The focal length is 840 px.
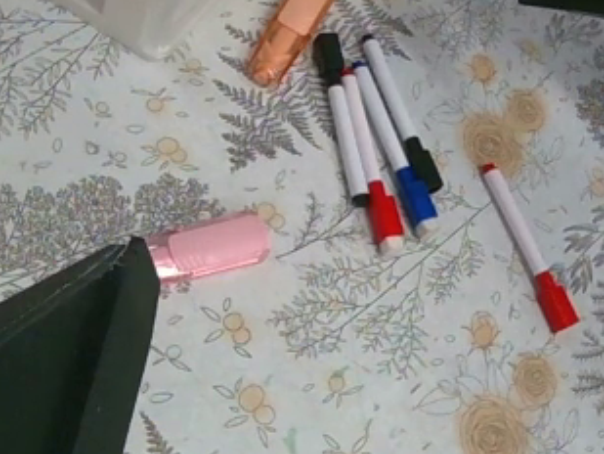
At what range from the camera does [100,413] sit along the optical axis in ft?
0.427

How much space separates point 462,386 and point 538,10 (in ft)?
0.901

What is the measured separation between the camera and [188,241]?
40.9cm

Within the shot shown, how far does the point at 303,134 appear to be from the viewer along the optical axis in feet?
1.530

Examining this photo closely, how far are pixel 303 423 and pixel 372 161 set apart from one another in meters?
0.144

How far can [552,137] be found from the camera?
52.4 cm

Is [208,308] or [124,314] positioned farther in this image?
[208,308]

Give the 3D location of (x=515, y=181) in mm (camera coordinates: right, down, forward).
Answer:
(130, -28, 501)

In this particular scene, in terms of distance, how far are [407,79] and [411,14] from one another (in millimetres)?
51

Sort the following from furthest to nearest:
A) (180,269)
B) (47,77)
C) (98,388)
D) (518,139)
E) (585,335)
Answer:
1. (518,139)
2. (585,335)
3. (47,77)
4. (180,269)
5. (98,388)

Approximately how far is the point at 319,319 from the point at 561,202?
0.180 m

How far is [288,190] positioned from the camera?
0.451m

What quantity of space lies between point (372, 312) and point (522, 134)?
16.3 cm

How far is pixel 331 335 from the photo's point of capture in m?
0.429

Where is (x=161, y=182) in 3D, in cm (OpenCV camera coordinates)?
(-6.8, -2.3, 43.0)

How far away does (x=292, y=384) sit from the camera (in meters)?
0.414

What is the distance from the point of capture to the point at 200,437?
1.288 ft

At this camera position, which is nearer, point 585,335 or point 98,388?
point 98,388

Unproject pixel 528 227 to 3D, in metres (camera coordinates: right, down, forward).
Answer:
(0.136, 0.000, 0.491)

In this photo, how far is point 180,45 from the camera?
462 mm

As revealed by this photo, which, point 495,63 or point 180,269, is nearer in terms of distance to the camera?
point 180,269

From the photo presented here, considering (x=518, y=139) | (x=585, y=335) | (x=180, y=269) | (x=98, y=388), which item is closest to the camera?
(x=98, y=388)

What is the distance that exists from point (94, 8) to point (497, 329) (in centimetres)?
27.2
